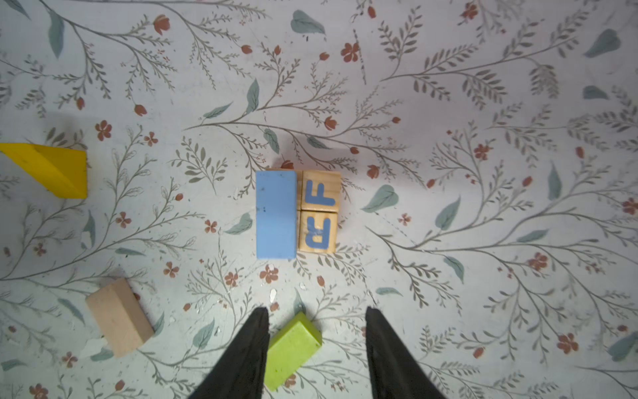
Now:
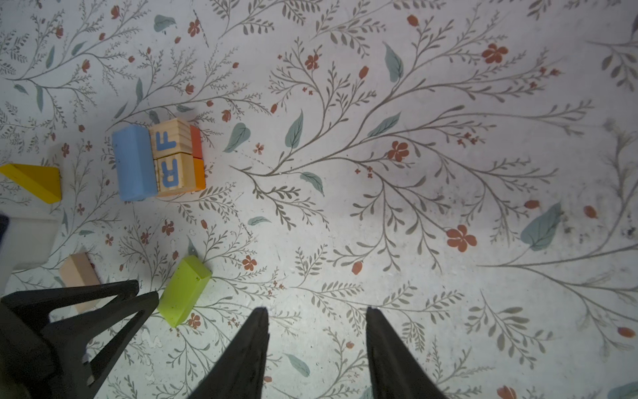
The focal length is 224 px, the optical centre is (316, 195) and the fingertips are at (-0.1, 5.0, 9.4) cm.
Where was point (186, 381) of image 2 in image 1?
out of view
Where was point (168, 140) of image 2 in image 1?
[324, 195]
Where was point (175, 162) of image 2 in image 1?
[328, 222]
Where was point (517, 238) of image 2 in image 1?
[606, 350]
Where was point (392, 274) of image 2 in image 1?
[507, 362]
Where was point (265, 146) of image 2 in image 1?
[412, 218]
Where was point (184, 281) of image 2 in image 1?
[299, 345]
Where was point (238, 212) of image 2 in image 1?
[366, 278]
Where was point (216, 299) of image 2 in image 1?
[321, 361]
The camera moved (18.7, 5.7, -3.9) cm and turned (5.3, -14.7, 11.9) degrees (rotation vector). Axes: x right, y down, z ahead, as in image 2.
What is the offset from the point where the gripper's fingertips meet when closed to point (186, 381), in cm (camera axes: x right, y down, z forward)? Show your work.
Match in image 1: out of view, so can't triangulate
Estimated depth: about 23.3 cm
Right of the camera: about -13.7 cm
Down from the camera: about 18.3 cm
From the fingertips = (right, down, depth) - fingertips = (-13.7, 18.3, 23.3) - (-0.1, 5.0, 9.4) = (-13.6, 13.3, 13.9) cm
Between the fingers? no
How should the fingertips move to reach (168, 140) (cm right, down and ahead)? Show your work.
Match in image 1: (324, 195)
Lens distortion: small
With the camera's turn undone = (324, 195) rotated by (-5.3, 14.7, -11.9) degrees = (385, 208)
Shift in x = 385 - 168 = 217 px
Pixels from centre = 385 - 316 = 69 px
Depth = (focal length * move right - pixels from centre * move ahead) / shift = (224 * 18.7 - 69 * (-3.9)) / 217 = (4188.8 - (-269.1)) / 217 = 4457.9 / 217 = 20.5 cm
Right of the camera: about -13.6 cm
Down from the camera: about -4.7 cm
From the fingertips = (right, down, depth) - fingertips = (-13.6, -4.7, 20.5) - (-0.1, 5.0, 9.4) = (-13.5, -9.7, 11.1) cm
Between the fingers? no
